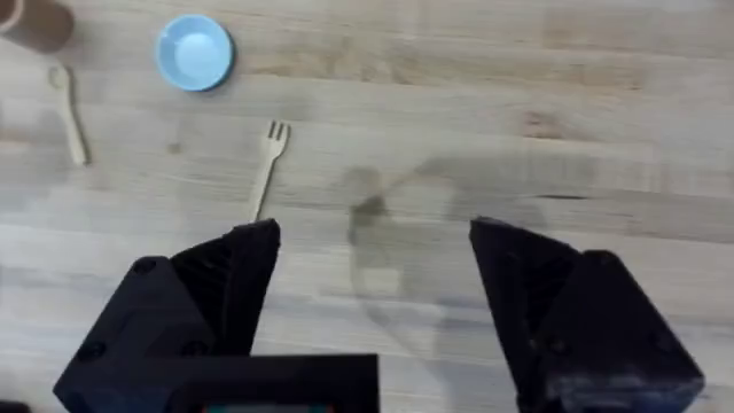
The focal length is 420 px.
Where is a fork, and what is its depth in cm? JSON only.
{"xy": [266, 166], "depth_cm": 44.0}
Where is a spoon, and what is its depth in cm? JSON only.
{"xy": [67, 109], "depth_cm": 44.9}
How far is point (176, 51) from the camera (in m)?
0.439
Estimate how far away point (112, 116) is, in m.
0.450
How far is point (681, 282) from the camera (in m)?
0.419
